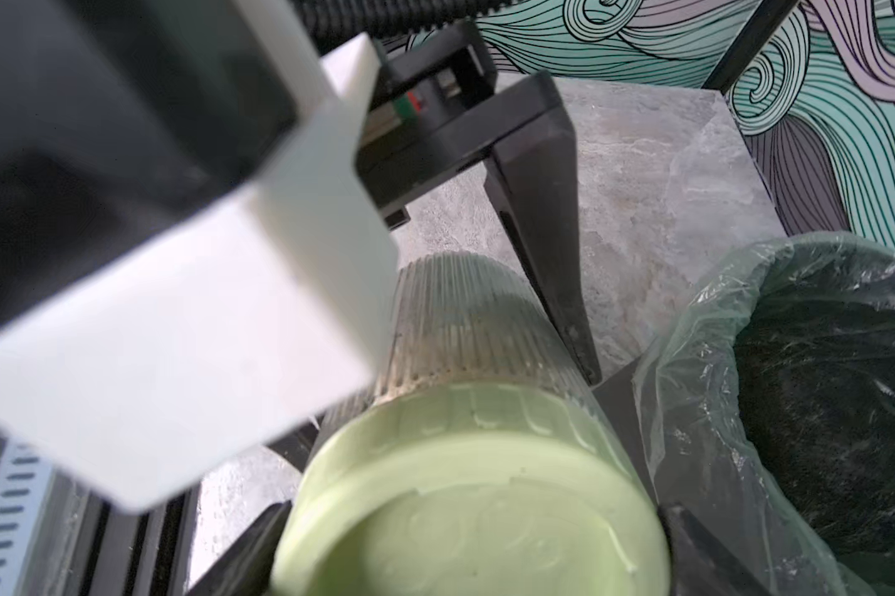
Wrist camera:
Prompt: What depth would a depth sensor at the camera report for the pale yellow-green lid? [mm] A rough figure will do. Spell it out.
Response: eighty-one millimetres

